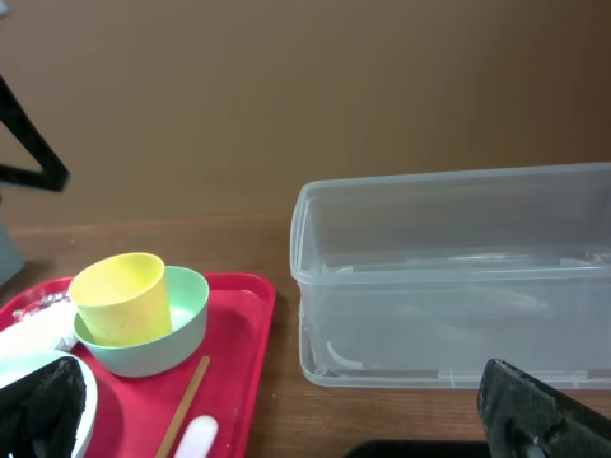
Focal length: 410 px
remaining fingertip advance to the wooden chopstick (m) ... 0.156
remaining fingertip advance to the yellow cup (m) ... 0.182
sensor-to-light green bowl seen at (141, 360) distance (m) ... 0.325
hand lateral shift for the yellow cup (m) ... left 0.114
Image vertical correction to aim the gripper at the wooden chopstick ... down
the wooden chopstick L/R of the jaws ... left
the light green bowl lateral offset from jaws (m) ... left 0.111
